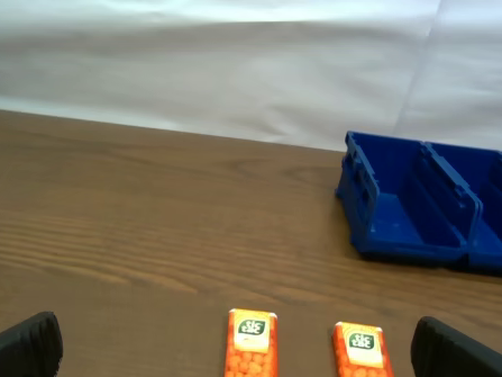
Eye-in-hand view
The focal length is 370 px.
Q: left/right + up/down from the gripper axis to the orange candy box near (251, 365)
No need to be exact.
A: Right 1 cm and down 14 cm.
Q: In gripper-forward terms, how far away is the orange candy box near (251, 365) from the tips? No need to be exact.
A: 11 cm.
